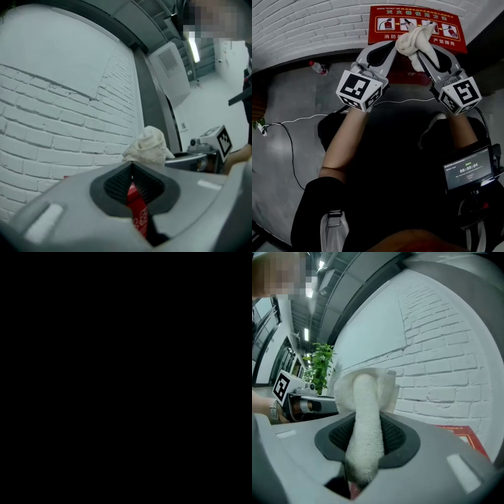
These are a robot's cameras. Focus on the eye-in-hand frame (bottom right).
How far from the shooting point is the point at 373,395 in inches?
4.24

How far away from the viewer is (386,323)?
621mm

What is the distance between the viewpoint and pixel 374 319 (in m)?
0.805

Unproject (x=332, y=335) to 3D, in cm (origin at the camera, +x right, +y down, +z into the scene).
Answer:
(-199.2, -188.7, 267.2)

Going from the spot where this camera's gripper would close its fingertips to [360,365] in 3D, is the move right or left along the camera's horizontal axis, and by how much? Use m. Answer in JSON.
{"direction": "left", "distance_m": 0.157}

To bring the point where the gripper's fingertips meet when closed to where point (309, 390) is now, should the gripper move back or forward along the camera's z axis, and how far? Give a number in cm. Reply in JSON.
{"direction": "forward", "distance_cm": 3.7}

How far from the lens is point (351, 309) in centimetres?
165.8

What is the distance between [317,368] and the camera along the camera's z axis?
1.015 m

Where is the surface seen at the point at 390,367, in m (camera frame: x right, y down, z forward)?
(0.084, -0.070, 0.491)

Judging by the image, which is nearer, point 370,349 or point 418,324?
point 418,324

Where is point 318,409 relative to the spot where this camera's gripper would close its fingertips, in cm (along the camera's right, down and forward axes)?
(-9.3, 1.2, 0.4)

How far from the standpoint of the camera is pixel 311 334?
2.532 meters

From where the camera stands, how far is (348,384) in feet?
0.381

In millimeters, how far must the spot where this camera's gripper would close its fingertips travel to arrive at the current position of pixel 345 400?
35

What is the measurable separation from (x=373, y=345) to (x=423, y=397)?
594 mm

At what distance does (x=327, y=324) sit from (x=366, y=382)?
3.332m

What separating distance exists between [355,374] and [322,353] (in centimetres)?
131.6

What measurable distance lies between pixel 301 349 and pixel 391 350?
641.6 centimetres

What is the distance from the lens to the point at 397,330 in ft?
1.677

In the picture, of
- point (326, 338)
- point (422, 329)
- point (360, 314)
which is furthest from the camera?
point (326, 338)

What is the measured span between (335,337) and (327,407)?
3778mm

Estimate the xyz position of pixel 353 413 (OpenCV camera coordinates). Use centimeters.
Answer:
(-3.3, 5.0, 9.6)

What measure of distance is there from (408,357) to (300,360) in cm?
725.1

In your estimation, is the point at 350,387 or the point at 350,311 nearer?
the point at 350,387

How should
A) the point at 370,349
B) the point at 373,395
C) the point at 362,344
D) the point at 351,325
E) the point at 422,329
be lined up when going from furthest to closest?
the point at 351,325
the point at 362,344
the point at 370,349
the point at 422,329
the point at 373,395

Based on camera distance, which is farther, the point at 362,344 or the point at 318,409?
the point at 362,344

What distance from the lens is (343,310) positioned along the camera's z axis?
1.633 m
